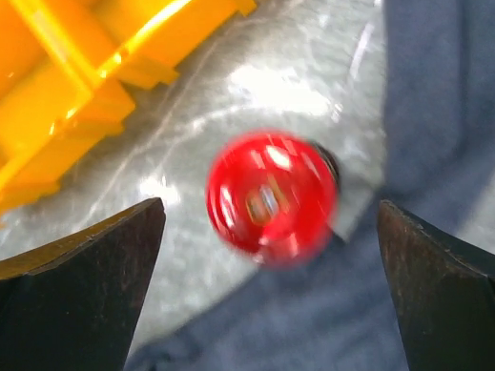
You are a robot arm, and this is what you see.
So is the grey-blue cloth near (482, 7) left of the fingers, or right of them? right
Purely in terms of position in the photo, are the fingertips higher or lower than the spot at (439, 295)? higher
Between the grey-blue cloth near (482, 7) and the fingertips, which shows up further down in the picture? the fingertips
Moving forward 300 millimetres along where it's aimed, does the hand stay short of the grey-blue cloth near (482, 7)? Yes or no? no
